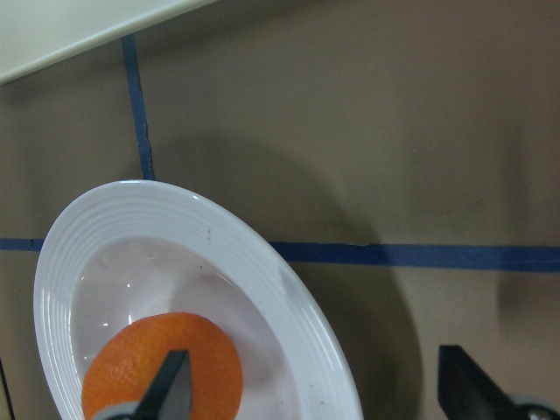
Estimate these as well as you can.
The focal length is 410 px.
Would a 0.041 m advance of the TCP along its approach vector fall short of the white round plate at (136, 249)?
yes
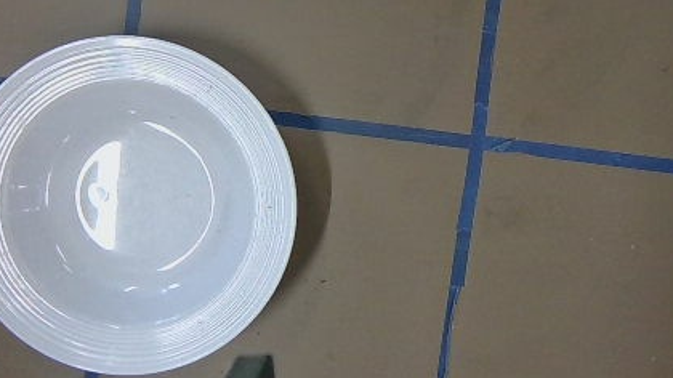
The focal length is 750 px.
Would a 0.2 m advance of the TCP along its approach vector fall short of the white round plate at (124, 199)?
yes
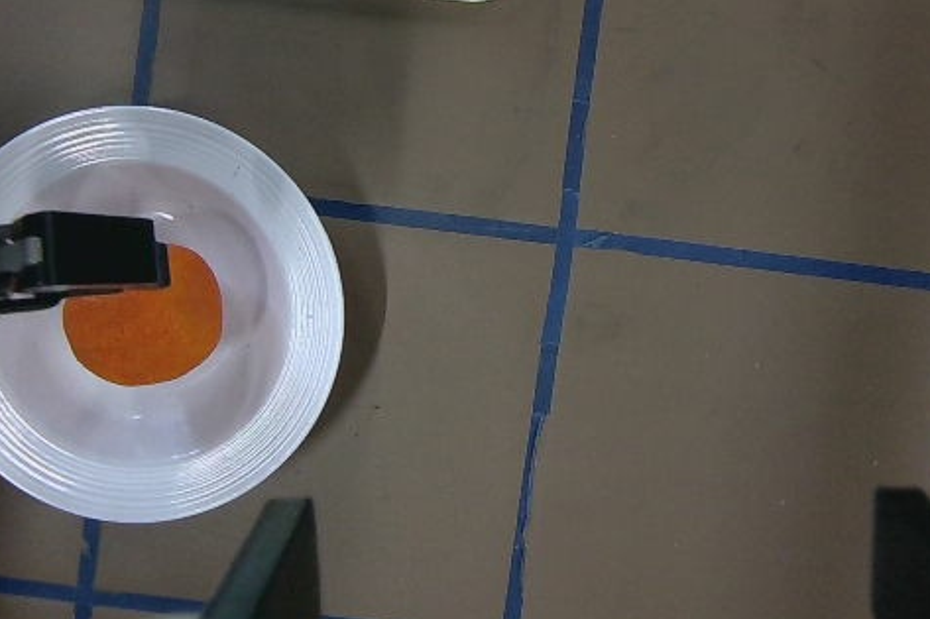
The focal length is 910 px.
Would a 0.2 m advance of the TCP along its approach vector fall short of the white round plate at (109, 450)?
yes
